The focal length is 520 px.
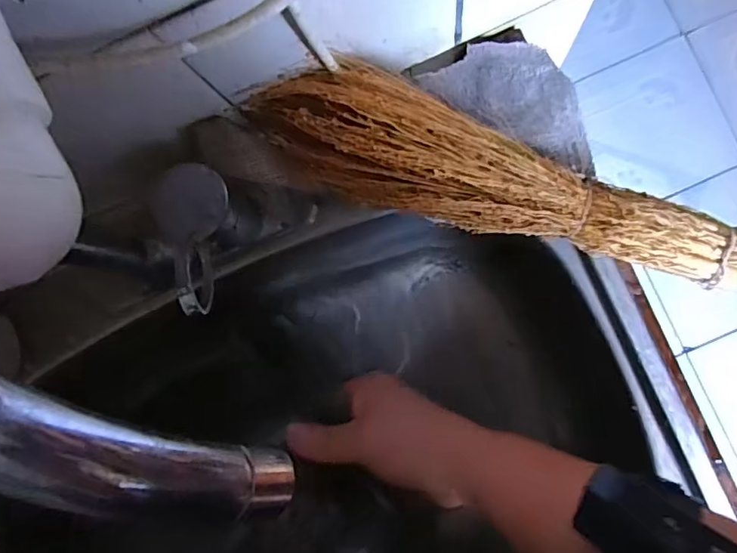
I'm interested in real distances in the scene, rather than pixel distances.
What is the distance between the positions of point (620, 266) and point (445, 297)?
18.3cm

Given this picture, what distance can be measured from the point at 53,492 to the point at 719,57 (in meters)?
1.256

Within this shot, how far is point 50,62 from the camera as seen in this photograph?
24.1 cm

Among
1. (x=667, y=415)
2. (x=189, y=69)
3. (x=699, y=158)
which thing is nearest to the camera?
(x=189, y=69)

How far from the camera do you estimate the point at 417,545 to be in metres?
0.417

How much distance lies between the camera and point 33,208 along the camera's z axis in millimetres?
105

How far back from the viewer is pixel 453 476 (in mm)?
288

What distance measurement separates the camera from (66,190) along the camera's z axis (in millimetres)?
116

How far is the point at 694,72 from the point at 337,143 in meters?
1.015

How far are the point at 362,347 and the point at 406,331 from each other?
46mm

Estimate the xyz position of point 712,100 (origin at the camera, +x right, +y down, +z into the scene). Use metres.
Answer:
(0.689, -0.353, 0.991)

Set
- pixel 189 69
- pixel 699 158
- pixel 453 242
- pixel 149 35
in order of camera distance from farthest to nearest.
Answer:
pixel 699 158 > pixel 453 242 > pixel 189 69 > pixel 149 35

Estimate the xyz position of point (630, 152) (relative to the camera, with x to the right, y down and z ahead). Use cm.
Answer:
(53.6, -25.2, 102.5)

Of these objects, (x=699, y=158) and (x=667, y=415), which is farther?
(x=699, y=158)

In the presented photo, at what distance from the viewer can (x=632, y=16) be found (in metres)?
1.001

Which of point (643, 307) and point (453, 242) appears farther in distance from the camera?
point (453, 242)

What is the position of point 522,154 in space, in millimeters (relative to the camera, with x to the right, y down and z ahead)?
(92, -73, 305)

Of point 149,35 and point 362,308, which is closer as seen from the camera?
point 149,35

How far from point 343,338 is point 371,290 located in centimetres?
5.4

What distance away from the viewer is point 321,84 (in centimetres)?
30.9

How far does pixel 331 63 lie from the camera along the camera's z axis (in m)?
0.303

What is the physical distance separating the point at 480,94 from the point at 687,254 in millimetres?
173

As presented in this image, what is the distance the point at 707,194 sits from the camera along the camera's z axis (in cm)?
99.9
